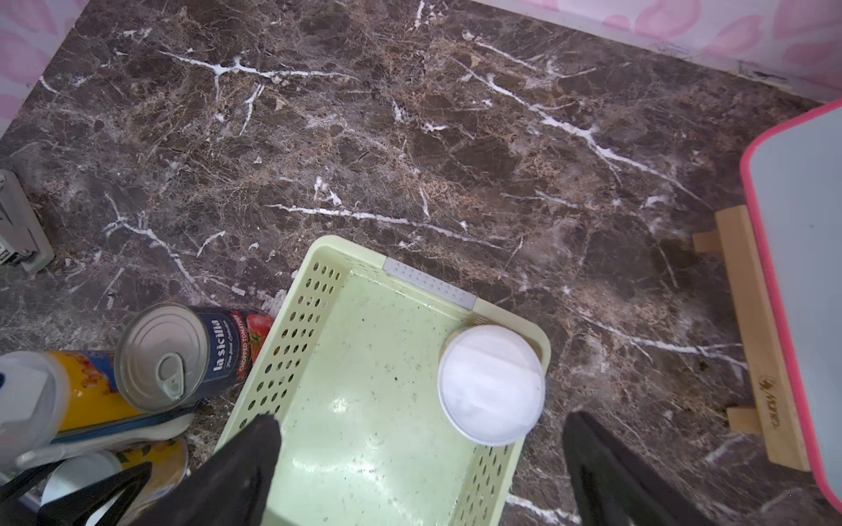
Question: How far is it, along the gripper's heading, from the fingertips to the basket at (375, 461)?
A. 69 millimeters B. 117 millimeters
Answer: B

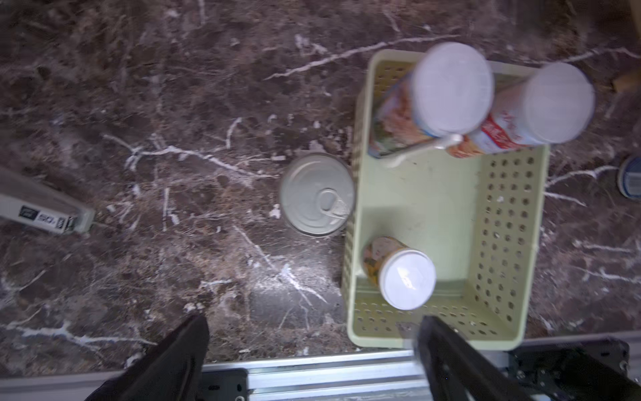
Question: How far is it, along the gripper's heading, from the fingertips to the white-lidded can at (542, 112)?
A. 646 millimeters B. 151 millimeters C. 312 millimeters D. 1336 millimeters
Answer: B

